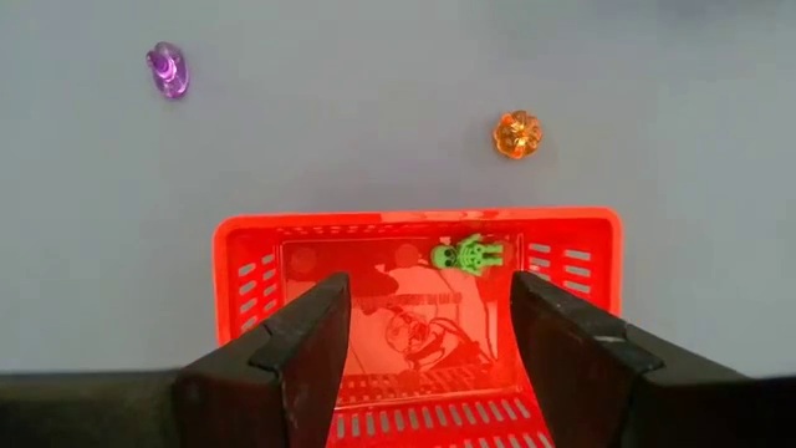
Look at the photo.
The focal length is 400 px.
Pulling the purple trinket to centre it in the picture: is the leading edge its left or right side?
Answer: right
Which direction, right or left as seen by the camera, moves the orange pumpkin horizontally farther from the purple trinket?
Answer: right
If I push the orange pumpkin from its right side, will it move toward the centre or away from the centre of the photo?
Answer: toward the centre
